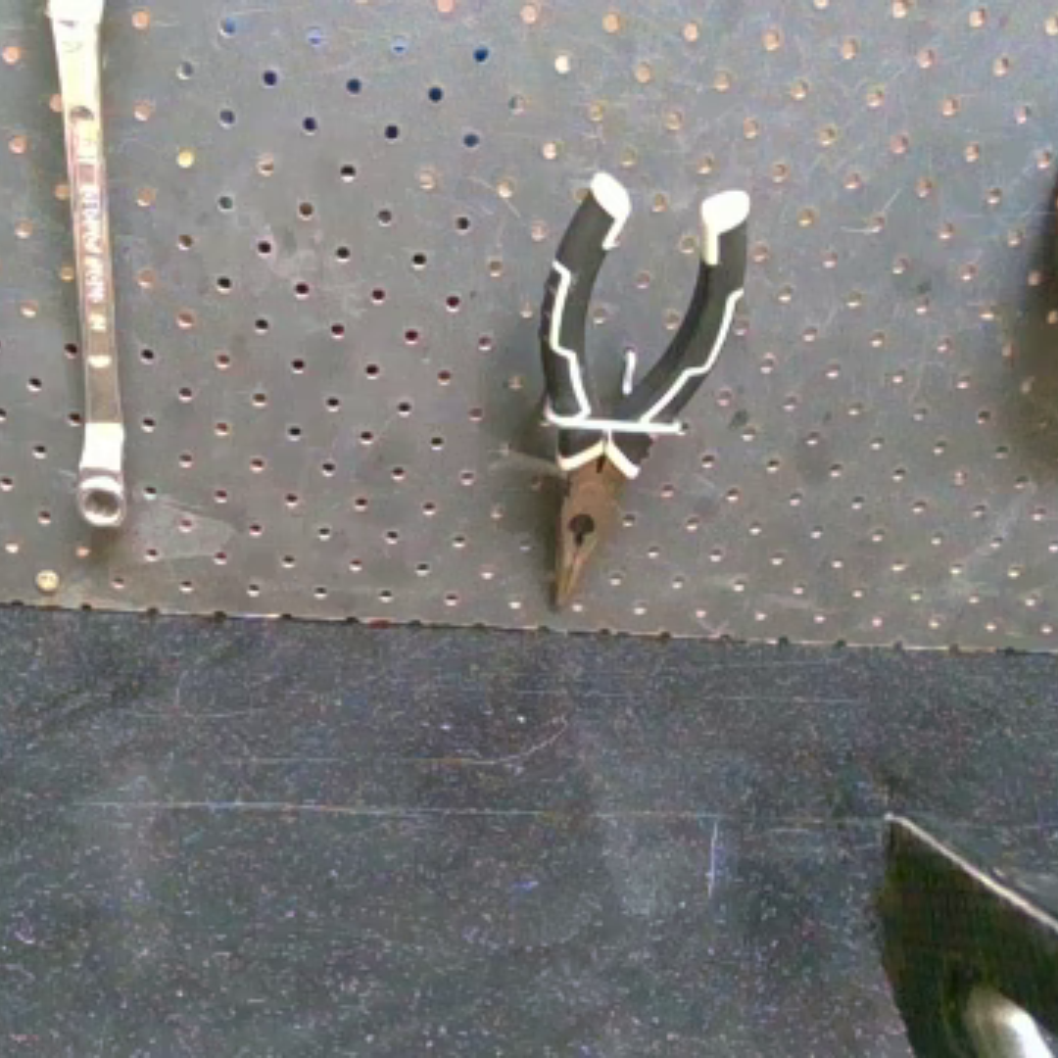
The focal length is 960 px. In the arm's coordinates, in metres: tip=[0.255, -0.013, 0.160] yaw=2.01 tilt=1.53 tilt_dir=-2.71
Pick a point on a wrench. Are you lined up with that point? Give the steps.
Wrench: pixel (110, 483)
Going straight down, the gripper lands: below the picture
Offset right in the picture ≈ -0.107 m
Offset up in the picture ≈ 0.229 m
Picture right, in the arm's axes = (cos(yaw), sin(yaw)) = (cos(2.01), sin(2.01)) = (-0.425, 0.905)
Picture up, in the arm's axes = (-sin(yaw), cos(yaw)) = (-0.905, -0.425)
Move = offset right * picture right + offset up * picture up = -0.107 * (-0.425, 0.905) + 0.229 * (-0.905, -0.425) = (-0.162, -0.194) m
New position = tip + move = (0.255, -0.013) + (-0.162, -0.194) = (0.093, -0.207) m
Length of the move = sqrt((-0.162)^2 + (-0.194)^2) = 0.253 m
Lined up (within 0.02 m)? 0.253 >= 0.02, so no
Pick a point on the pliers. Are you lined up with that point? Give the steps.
Pliers: pixel (606, 430)
Going straight down, the gripper lands: below the picture
Offset right in the picture ≈ 0.059 m
Offset up in the picture ≈ 0.226 m
Picture right, in the arm's axes = (cos(yaw), sin(yaw)) = (cos(2.01), sin(2.01)) = (-0.425, 0.905)
Picture up, in the arm's axes = (-sin(yaw), cos(yaw)) = (-0.905, -0.425)
Move = offset right * picture right + offset up * picture up = 0.059 * (-0.425, 0.905) + 0.226 * (-0.905, -0.425) = (-0.230, -0.043) m
New position = tip + move = (0.255, -0.013) + (-0.230, -0.043) = (0.025, -0.056) m
Length of the move = sqrt((-0.230)^2 + (-0.043)^2) = 0.234 m
Lined up (within 0.02 m)? 0.234 >= 0.02, so no
